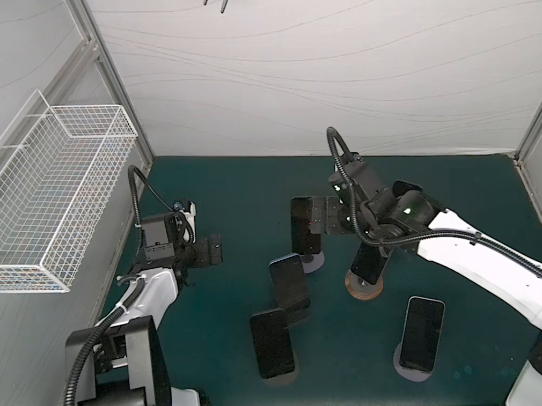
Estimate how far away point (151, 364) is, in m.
0.441
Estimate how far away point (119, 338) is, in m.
0.471
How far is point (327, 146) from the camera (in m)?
0.572
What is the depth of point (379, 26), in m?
0.952
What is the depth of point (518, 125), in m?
1.195
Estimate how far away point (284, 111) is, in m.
1.137
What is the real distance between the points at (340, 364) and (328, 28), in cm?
77.7
